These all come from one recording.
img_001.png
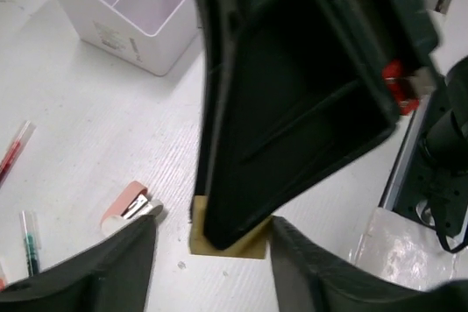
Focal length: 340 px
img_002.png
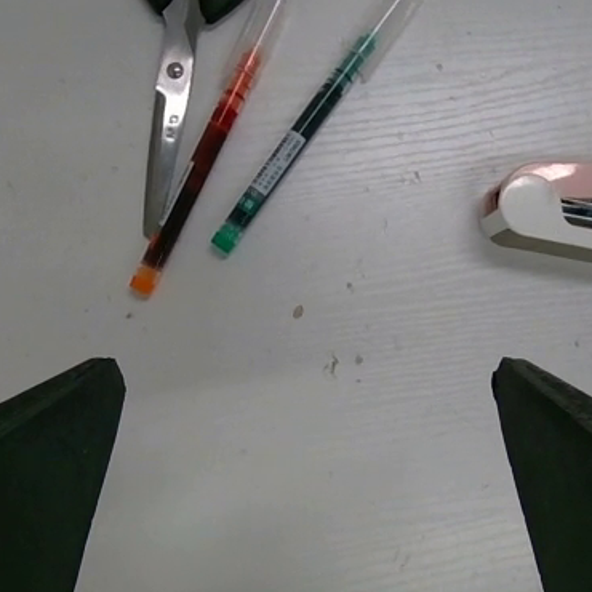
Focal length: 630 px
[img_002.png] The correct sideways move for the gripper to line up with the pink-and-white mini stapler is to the right.
